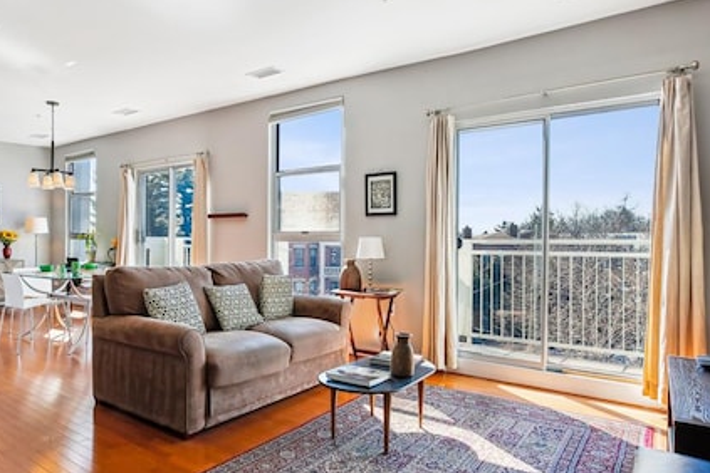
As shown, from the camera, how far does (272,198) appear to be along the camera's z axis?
565 cm

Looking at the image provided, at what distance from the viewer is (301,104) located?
214 inches

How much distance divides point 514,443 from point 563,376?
1315 mm

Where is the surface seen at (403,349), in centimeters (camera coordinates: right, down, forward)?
(26, 64, 288)

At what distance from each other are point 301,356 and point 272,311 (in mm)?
604

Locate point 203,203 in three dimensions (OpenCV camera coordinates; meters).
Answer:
(-1.92, -0.41, 6.13)

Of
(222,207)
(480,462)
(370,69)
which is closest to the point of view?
(480,462)

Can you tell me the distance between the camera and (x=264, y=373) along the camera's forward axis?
3178mm

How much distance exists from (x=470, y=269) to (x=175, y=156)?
4.16m

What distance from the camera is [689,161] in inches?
143

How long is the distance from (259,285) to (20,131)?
220 inches

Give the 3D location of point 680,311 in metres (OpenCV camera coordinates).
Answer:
(2.10, 0.49, 3.63)

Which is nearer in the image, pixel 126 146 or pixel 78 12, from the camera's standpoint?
pixel 78 12

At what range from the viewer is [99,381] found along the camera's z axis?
3.21m

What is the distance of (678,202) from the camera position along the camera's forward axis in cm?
364

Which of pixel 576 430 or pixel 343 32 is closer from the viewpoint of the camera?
pixel 576 430

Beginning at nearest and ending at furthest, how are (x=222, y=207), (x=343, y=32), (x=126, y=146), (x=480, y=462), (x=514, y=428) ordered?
(x=480, y=462), (x=514, y=428), (x=343, y=32), (x=222, y=207), (x=126, y=146)

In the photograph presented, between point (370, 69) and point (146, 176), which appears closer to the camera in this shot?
point (370, 69)

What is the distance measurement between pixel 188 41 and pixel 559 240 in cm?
338

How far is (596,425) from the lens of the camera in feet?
11.0

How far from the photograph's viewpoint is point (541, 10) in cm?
381

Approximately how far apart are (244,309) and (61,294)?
245cm

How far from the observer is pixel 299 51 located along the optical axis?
170 inches
